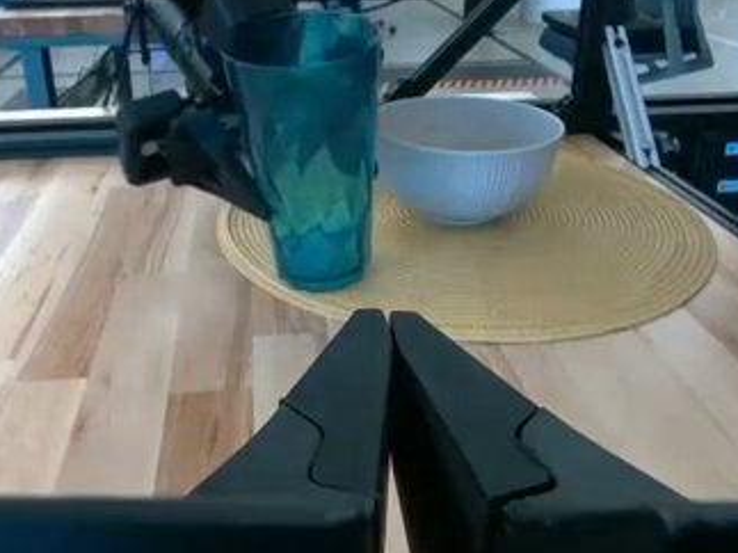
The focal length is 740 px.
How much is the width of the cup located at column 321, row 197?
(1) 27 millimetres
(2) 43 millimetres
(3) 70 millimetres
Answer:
3
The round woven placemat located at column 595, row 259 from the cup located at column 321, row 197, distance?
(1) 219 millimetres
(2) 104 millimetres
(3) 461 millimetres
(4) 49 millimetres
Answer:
1
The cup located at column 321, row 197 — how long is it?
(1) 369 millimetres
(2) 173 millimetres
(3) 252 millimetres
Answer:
2
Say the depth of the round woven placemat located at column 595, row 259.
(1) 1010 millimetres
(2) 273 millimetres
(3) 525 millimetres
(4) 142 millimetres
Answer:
3
